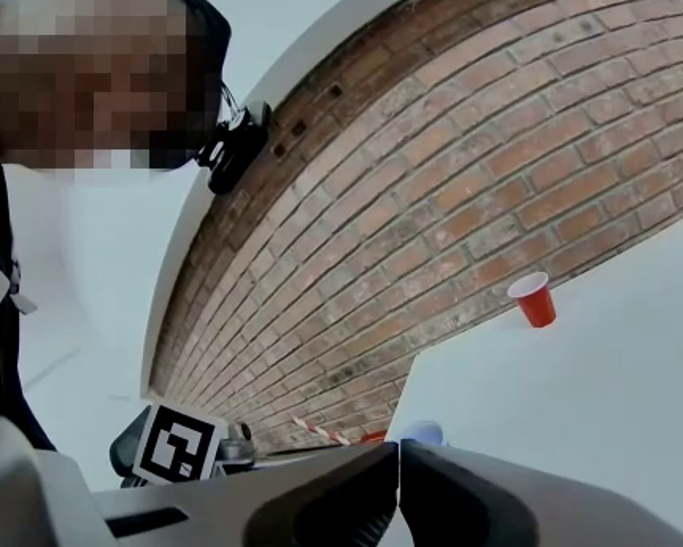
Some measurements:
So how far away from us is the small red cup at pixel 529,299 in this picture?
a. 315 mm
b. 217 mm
a
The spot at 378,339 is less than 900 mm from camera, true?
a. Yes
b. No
a
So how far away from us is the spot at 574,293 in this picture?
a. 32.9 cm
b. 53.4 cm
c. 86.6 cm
a
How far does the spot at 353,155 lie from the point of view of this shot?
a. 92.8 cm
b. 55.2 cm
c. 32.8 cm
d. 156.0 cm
b
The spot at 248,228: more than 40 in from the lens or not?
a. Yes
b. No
b
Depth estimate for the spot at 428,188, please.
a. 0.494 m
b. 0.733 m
a
